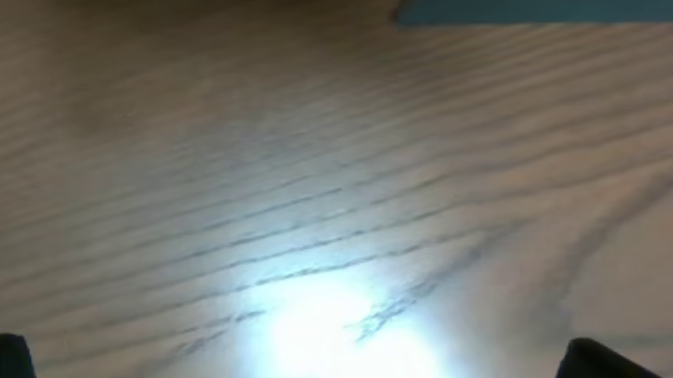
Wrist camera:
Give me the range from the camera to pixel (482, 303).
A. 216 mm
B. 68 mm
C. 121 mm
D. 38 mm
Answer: A.
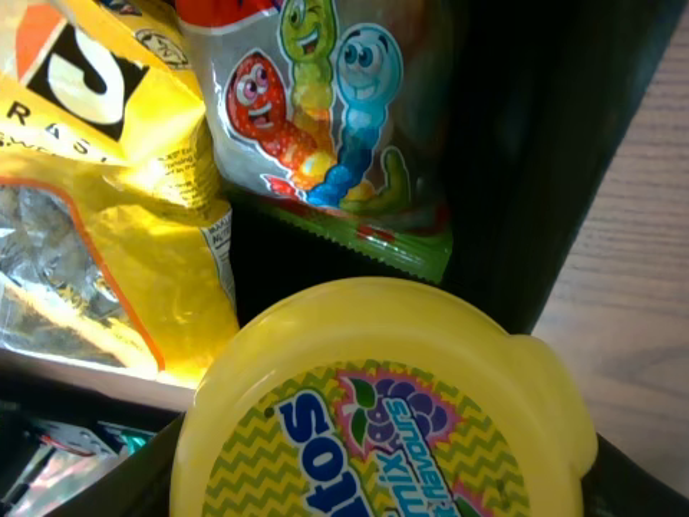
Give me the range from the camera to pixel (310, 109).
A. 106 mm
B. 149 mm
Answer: A.
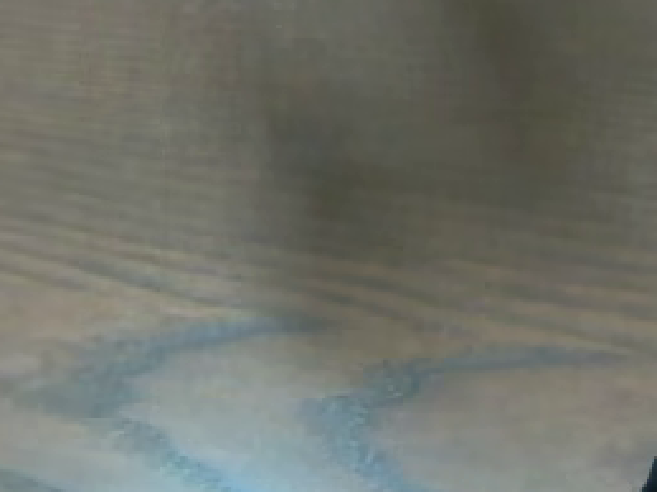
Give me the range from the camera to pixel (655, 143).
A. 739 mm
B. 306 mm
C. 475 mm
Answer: B.
